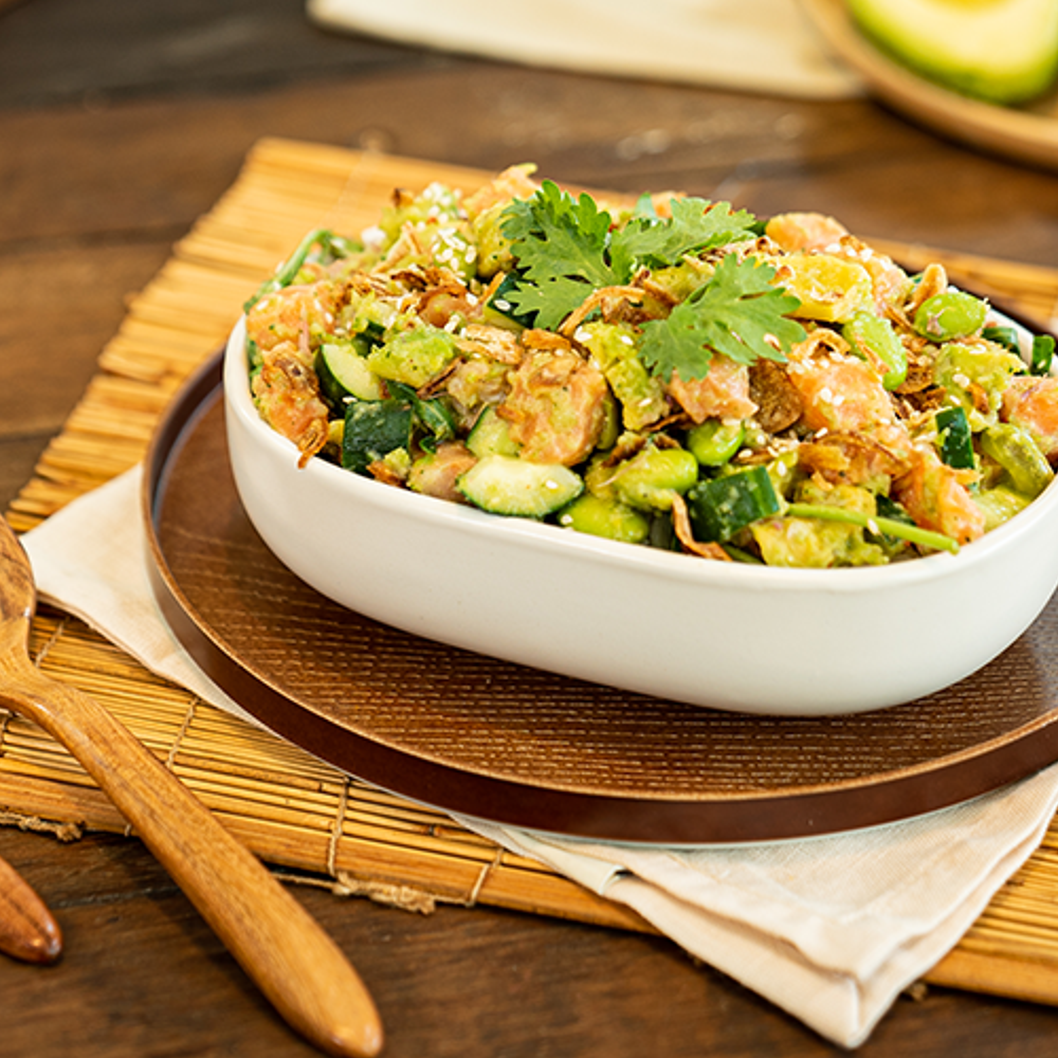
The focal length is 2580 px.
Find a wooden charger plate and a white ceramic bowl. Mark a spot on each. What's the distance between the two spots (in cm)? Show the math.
Wooden charger plate: pixel (654, 739), depth ~ 56.9 cm
White ceramic bowl: pixel (654, 587), depth ~ 54.4 cm
Gap across the image ~ 3.6 cm
Depth gap = 56.9 - 54.4 = 2.5 cm
Straight-line distance = sqrt(gap across the image**2 + depth gap**2) = sqrt(3.6**2 + 2.5**2) = 4.4 cm
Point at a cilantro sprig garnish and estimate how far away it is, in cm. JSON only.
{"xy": [642, 244], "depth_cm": 58.7}
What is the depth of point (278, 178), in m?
0.82
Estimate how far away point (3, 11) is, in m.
0.94
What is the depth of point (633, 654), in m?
0.56
